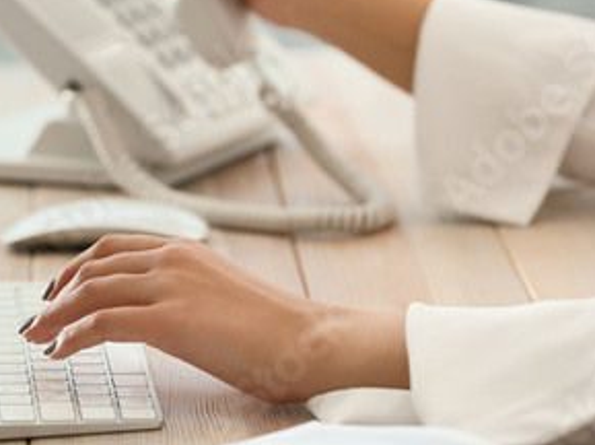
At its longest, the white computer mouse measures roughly 112 millimetres.
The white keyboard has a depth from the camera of 1079 millimetres.
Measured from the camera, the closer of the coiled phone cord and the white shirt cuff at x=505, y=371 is the white shirt cuff.
